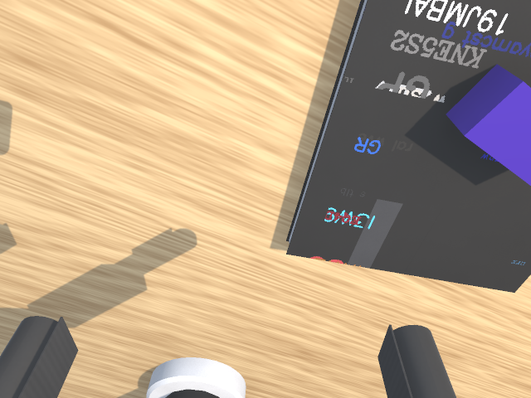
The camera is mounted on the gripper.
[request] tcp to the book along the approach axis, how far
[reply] 10.4cm
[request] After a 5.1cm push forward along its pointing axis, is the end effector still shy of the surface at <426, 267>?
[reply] yes
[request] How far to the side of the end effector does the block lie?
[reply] right: 10.9cm
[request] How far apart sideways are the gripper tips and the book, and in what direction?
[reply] right: 8.7cm
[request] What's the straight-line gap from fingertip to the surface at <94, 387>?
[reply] 33.3cm
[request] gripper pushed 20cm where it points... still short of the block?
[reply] no
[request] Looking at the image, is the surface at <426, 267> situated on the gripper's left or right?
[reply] right
